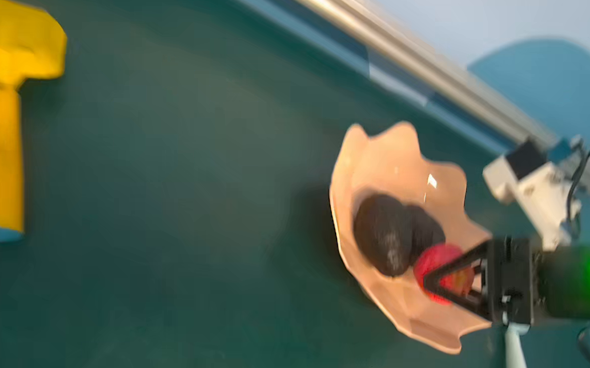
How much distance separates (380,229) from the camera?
1.116 feet

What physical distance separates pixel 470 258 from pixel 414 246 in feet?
0.290

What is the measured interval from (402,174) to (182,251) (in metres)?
0.281

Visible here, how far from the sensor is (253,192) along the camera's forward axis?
33.7 centimetres

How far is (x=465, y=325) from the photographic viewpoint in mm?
323

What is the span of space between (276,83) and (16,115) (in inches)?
9.96

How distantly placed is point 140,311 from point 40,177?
0.383ft

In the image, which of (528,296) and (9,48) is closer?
(528,296)

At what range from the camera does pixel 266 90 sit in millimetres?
408

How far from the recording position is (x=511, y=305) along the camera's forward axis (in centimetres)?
24.0

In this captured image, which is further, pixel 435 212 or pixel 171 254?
pixel 435 212

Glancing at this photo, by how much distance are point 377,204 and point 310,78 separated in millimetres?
193

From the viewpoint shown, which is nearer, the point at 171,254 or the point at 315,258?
the point at 171,254

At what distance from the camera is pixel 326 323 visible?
0.313m

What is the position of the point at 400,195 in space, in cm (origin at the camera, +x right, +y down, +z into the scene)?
(13.2, 1.6, 42.2)

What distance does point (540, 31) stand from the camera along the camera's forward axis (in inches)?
19.81

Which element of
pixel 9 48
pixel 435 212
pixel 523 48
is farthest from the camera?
pixel 523 48

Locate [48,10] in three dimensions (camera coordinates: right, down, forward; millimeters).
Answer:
(-211, -137, 319)

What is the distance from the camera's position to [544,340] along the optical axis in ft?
1.568

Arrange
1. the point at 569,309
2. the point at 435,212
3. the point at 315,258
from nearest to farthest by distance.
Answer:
the point at 569,309, the point at 315,258, the point at 435,212

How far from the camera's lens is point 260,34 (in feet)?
1.455

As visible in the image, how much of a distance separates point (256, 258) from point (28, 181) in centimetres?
17.9

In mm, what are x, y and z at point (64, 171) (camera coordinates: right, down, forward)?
(-174, -7, 263)
